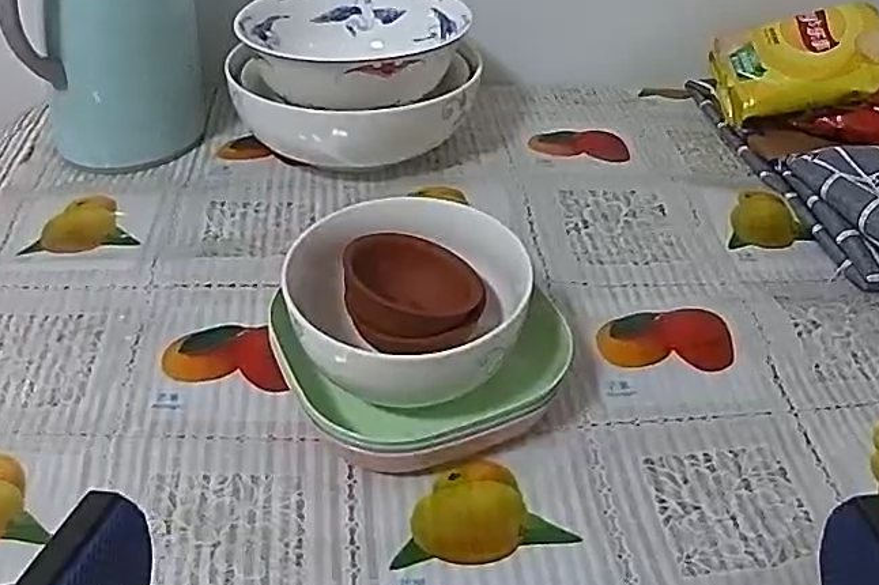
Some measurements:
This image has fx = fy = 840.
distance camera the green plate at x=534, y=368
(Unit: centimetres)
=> 41.2 cm.
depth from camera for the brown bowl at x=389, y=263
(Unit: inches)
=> About 17.0 in.
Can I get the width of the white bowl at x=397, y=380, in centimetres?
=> About 11.8 cm, judging by the image.
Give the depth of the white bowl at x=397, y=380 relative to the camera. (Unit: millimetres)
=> 370 mm, roughly.
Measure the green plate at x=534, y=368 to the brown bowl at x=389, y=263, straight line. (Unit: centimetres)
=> Approximately 9.2 cm.
